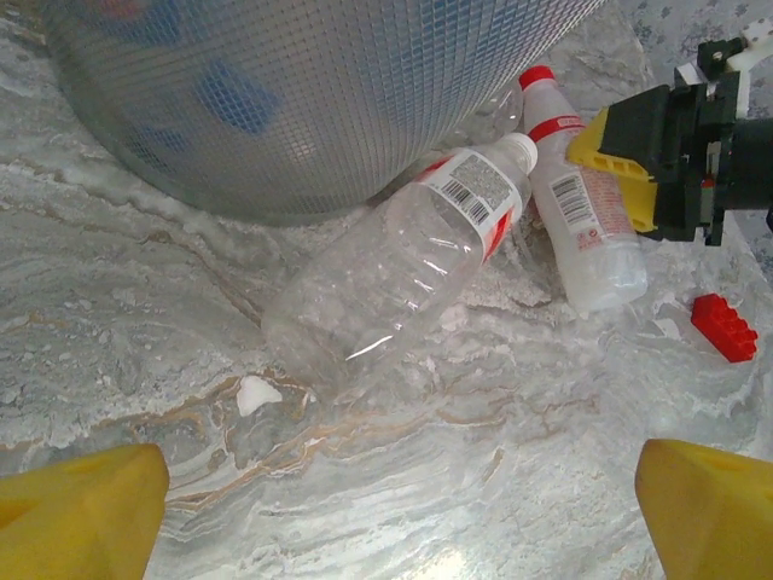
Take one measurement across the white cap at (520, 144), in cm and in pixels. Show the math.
Actual size: about 2.8 cm
Edge pixels: (511, 133), (535, 164)
Apparent size = sqrt((535 - 511)^2 + (164 - 133)^2) = 39 px
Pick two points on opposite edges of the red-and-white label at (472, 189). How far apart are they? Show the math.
Actual size: about 5.2 cm
Edge pixels: (446, 159), (506, 229)
Apparent size = sqrt((506 - 446)^2 + (229 - 159)^2) = 92 px
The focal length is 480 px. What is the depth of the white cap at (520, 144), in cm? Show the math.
Depth = focal length * actual size / apparent size = 480 * 2.8 / 39 = 34.5 cm
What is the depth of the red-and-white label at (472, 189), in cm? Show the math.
Depth = focal length * actual size / apparent size = 480 * 5.2 / 92 = 27.1 cm
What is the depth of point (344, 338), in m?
0.203
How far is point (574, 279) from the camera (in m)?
0.323
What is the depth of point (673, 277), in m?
0.445
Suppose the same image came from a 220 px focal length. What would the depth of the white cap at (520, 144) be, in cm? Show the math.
Depth = focal length * actual size / apparent size = 220 * 2.8 / 39 = 15.8 cm
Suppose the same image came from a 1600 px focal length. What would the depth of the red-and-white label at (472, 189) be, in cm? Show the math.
Depth = focal length * actual size / apparent size = 1600 * 5.2 / 92 = 90.4 cm
